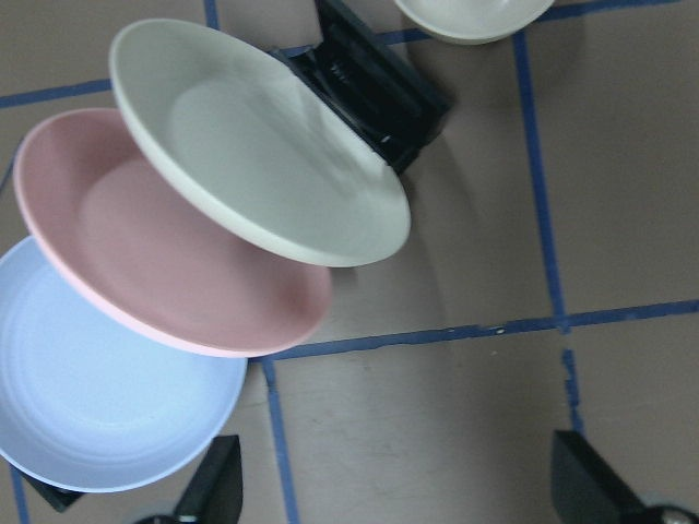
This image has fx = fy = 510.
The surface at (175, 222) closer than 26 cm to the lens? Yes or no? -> No.
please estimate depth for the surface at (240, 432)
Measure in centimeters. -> Roughly 42.8 cm.
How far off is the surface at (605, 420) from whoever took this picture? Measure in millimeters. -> Roughly 403 mm.
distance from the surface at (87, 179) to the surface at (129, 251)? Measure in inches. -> Roughly 2.1 in.
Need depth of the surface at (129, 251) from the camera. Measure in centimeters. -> Roughly 29.7 cm.
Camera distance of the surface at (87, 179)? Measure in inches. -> Roughly 12.0 in.
